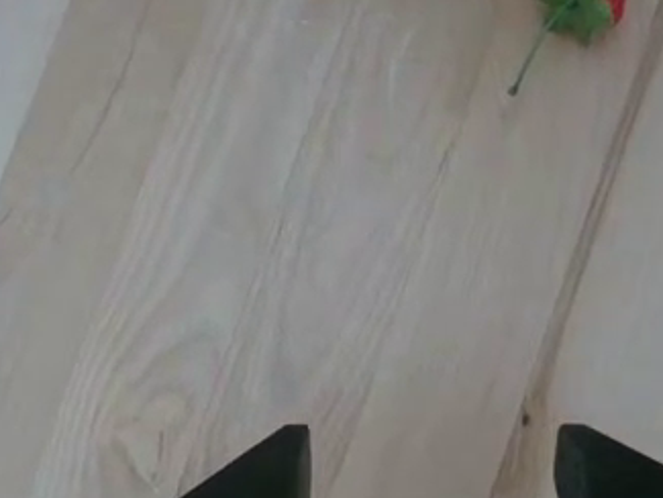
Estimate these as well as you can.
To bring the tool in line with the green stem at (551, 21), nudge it right.
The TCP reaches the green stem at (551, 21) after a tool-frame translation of 4.3 cm right, 8.0 cm up and 13.0 cm forward.
